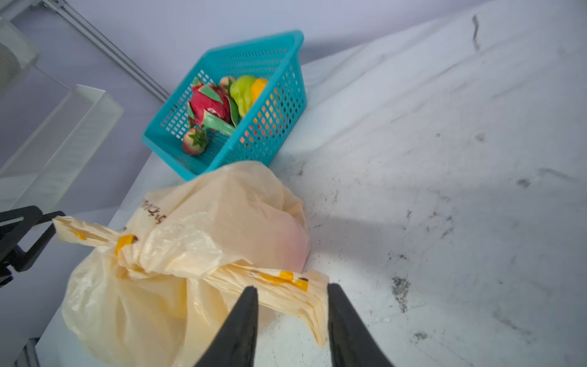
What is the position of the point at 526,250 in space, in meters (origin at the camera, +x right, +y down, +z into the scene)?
(0.190, 0.054, 0.165)

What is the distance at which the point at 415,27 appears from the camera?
342 millimetres

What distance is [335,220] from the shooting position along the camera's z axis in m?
0.256

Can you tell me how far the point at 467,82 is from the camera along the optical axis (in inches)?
9.97

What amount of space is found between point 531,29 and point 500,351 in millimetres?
327

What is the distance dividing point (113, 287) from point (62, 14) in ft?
2.497

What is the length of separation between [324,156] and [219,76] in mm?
392

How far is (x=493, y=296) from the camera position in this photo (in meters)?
0.162

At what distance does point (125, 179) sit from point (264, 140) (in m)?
0.609

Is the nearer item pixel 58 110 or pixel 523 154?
pixel 523 154

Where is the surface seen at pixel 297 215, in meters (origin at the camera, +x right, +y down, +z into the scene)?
(0.011, 0.048, 0.278)

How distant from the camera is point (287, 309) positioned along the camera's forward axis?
152 millimetres

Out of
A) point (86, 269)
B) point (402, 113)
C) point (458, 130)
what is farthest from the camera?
point (402, 113)

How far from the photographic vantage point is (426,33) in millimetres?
322

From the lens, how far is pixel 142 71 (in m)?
0.687

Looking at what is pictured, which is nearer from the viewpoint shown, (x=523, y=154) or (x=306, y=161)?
(x=523, y=154)

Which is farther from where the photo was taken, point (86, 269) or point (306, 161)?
point (306, 161)

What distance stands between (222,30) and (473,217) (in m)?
0.560

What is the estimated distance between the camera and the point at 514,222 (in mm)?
176

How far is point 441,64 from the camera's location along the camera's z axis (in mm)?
283

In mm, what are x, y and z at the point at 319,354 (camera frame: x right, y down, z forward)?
(29, 162, 201)

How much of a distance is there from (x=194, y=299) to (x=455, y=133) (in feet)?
1.037

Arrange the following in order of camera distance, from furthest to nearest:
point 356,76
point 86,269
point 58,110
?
point 58,110, point 356,76, point 86,269
